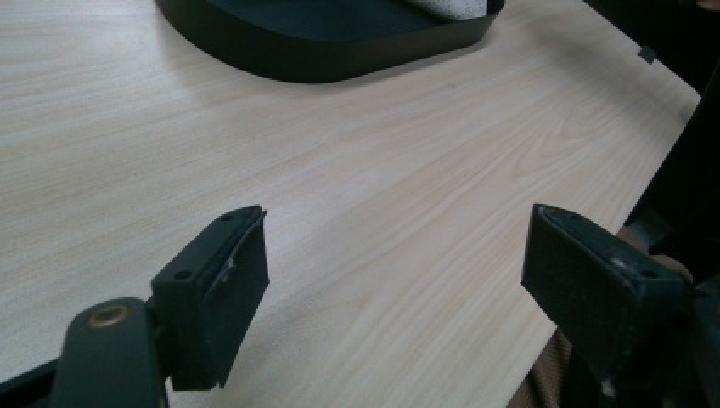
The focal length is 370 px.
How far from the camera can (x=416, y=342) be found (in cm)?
15.4

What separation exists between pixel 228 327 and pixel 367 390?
0.267ft

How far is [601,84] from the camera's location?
371mm

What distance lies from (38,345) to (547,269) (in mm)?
147

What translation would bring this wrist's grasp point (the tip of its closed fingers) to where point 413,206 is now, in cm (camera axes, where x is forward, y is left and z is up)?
(8.1, -1.8, 0.6)

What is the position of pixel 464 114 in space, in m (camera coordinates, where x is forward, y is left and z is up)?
(0.256, -0.072, 0.062)

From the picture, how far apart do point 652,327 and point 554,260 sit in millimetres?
23

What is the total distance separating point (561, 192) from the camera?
0.246 m

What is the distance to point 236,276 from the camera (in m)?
0.080

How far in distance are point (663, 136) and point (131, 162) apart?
440mm

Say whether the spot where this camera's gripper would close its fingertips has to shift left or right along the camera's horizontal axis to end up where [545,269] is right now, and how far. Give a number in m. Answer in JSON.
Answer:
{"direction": "right", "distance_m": 0.034}

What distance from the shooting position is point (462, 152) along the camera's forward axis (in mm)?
233

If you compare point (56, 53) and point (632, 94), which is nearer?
point (56, 53)

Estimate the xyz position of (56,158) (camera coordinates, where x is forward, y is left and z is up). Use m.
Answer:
(0.143, 0.119, 0.018)

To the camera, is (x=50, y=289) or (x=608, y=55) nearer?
(x=50, y=289)

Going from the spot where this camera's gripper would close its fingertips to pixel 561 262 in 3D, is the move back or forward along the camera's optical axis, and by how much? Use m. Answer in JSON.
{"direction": "back", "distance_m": 0.032}

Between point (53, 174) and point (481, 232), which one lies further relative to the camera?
point (481, 232)

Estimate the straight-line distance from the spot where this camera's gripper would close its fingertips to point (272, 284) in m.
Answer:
0.061

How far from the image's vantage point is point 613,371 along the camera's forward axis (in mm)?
68

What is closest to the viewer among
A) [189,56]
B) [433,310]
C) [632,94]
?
[433,310]

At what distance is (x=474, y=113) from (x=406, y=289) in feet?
0.502

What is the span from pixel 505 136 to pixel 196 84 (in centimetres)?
20.0

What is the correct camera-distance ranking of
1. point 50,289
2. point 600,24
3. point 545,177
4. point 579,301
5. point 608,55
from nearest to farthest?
point 579,301 < point 50,289 < point 545,177 < point 608,55 < point 600,24

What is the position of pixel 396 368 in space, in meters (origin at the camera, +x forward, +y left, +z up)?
(0.146, -0.014, -0.065)

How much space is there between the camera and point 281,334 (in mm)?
138

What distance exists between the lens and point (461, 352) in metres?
0.159

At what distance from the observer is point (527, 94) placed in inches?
11.95
